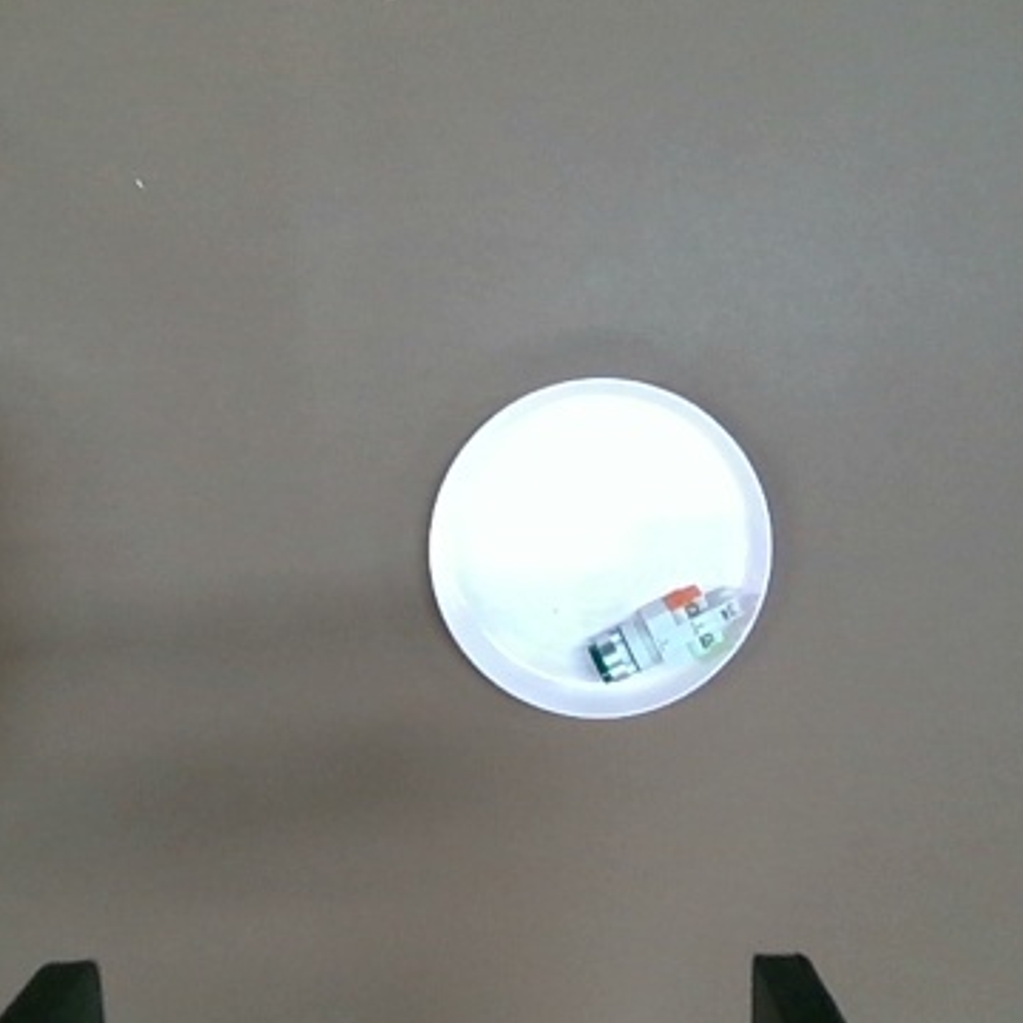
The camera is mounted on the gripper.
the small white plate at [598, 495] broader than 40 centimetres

No.

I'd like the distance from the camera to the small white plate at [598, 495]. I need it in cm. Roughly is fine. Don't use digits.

Sixty-one centimetres.

